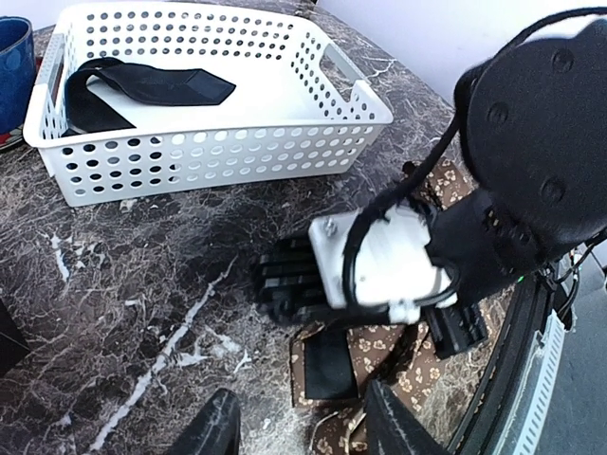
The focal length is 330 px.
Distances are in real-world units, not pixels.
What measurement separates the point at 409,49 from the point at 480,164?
71.6 centimetres

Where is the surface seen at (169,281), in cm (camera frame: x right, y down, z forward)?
(-8.9, 3.7, 21.7)

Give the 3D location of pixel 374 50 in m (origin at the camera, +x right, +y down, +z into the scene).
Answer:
(0.162, -0.365, 0.586)

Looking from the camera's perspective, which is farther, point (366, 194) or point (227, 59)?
point (227, 59)

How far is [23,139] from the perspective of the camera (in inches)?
8.60

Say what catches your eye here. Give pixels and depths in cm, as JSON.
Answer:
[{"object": "black cloth", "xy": [143, 85], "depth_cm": 29.0}]

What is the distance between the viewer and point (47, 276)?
0.599 feet

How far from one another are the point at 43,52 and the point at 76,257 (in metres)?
0.31

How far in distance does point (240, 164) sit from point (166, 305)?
12.1 centimetres

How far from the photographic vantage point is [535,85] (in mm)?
68

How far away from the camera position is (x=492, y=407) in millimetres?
248

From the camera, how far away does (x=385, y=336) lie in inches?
9.90

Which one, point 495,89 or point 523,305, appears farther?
point 523,305

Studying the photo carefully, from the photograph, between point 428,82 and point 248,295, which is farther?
point 428,82

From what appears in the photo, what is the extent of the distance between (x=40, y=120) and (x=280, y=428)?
0.25m

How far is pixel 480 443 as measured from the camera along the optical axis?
0.22 metres

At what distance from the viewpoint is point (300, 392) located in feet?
0.67

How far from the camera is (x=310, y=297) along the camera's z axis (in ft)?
0.40
